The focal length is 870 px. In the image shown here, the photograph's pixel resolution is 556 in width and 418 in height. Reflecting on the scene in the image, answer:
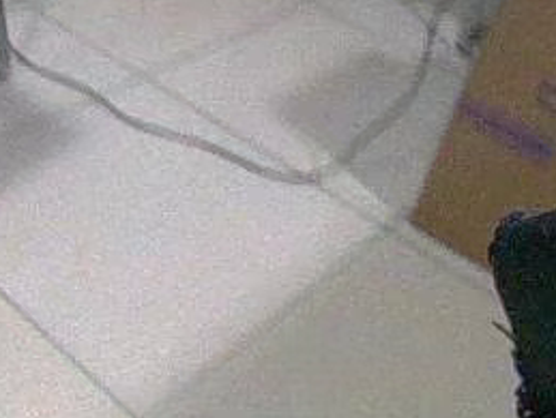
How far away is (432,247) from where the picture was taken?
1.35m

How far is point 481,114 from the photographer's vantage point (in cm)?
122.2

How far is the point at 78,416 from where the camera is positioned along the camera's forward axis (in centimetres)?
102.4

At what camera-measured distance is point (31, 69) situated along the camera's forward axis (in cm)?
152.9

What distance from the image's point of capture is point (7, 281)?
1150 millimetres

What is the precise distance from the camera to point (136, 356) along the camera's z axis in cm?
110.2
